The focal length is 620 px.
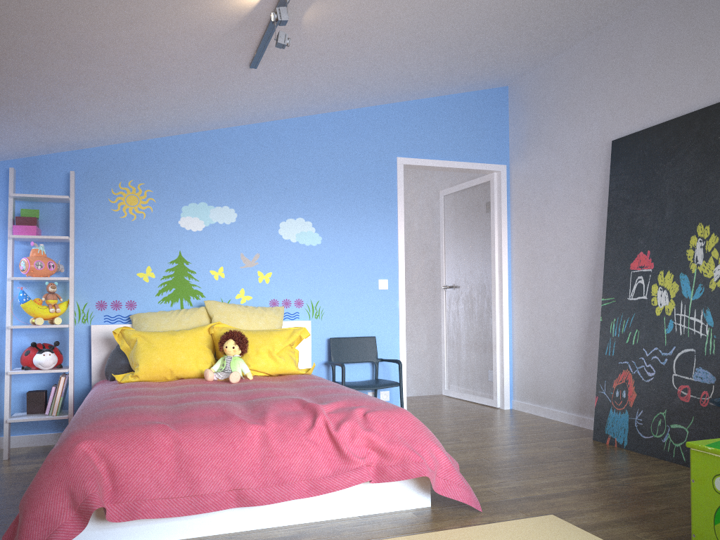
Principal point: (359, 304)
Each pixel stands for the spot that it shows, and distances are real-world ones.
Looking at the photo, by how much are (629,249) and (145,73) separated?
305cm

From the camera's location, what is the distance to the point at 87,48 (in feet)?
9.01

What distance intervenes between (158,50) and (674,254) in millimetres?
3018

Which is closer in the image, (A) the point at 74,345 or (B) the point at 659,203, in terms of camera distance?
(B) the point at 659,203

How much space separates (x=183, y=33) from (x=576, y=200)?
304 centimetres

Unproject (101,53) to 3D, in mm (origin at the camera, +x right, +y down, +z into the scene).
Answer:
(-1172, -1140, 2825)

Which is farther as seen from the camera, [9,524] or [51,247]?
[51,247]

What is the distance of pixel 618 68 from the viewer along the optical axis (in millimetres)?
4206

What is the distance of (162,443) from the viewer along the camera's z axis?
2.47 m

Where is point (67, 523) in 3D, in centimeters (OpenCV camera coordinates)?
(-103, 78, 221)

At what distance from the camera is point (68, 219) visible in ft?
14.0

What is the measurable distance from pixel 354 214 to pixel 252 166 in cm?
88

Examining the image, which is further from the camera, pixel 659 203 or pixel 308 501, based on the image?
pixel 659 203

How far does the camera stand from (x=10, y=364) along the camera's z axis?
3931 millimetres

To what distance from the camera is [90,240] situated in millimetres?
4318

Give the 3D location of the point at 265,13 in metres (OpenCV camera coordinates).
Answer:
(-0.43, -1.31, 2.81)

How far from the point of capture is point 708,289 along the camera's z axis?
3.40m

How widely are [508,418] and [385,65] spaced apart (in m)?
2.83

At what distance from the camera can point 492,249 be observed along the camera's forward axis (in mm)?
5501

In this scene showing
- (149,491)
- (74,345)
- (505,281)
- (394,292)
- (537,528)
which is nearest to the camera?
(149,491)

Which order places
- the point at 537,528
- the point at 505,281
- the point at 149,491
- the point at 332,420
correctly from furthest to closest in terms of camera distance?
the point at 505,281
the point at 332,420
the point at 537,528
the point at 149,491

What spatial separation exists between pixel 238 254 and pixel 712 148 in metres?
3.15

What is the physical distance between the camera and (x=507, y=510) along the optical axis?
2.74m
